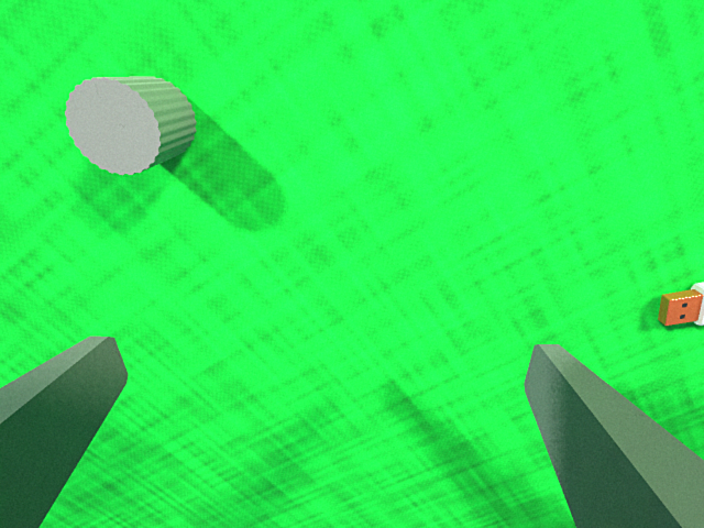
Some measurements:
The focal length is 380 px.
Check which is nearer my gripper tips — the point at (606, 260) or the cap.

the cap

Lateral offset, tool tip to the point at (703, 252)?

right: 13.4 cm

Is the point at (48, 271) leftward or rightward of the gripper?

left

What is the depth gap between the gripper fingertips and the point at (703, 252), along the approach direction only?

6.7 cm

